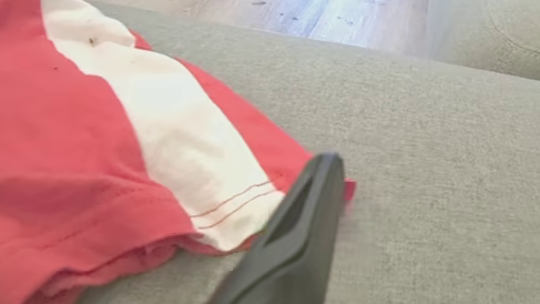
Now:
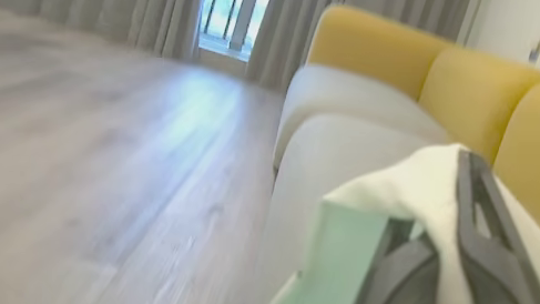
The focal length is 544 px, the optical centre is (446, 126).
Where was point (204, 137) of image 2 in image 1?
out of view
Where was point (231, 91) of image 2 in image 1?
out of view
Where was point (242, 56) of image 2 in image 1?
out of view
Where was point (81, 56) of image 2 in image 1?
out of view
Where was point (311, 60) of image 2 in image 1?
out of view
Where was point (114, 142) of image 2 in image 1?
out of view
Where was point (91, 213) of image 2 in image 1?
out of view
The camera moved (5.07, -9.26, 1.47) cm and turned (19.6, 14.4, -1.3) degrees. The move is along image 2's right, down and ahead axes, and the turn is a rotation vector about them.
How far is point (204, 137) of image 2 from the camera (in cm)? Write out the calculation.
Match in image 1: out of view, so can't triangulate
Depth by eye ≈ 208.7 cm
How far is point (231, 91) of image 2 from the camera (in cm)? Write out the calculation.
Match in image 1: out of view, so can't triangulate
Depth by eye ≈ 296.7 cm
